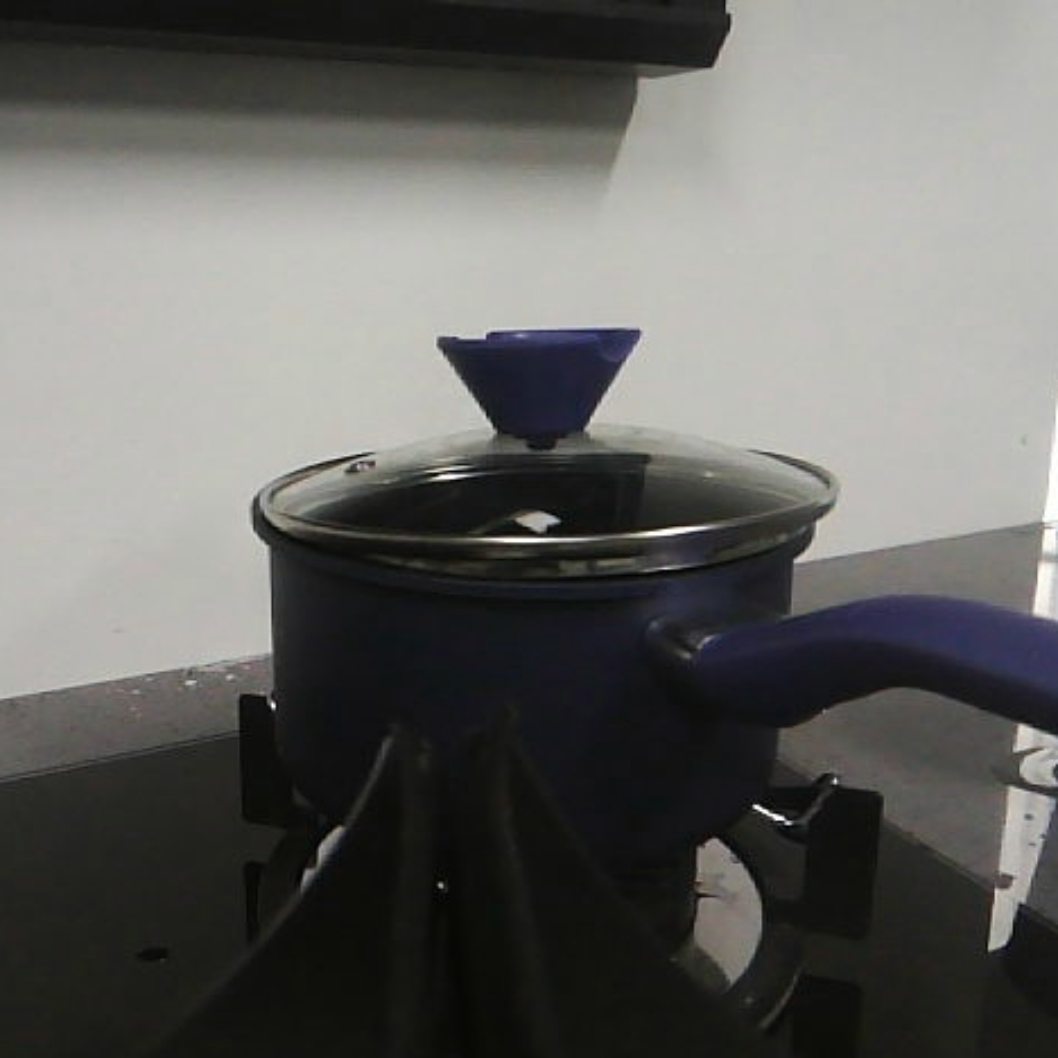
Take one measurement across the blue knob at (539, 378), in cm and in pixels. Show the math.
True span ≈ 3.5 cm
Edge pixels: (538, 331), (542, 447)
Apparent span = √((542 - 538)² + (447 - 331)²) = 116 px
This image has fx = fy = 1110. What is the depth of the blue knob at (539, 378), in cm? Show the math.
Depth = focal length · true span / apparent span = 1110 · 3.5 / 116 = 33.5 cm
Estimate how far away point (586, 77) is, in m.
0.605
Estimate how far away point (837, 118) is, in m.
0.686
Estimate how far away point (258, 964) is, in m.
0.072
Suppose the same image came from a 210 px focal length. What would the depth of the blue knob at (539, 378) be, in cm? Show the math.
Depth = focal length · true span / apparent span = 210 · 3.5 / 116 = 6.3 cm
